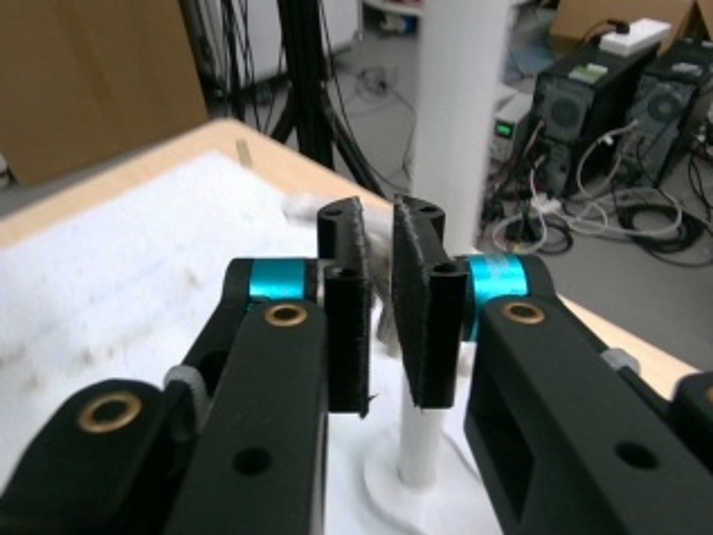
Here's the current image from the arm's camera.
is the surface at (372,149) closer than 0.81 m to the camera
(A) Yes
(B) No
(B)
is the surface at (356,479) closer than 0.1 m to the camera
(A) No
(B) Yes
(A)
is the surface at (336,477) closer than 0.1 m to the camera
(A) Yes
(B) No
(B)
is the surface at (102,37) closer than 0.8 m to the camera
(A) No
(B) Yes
(A)
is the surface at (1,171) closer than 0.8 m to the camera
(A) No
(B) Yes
(A)
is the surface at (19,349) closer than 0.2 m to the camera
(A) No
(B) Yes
(A)
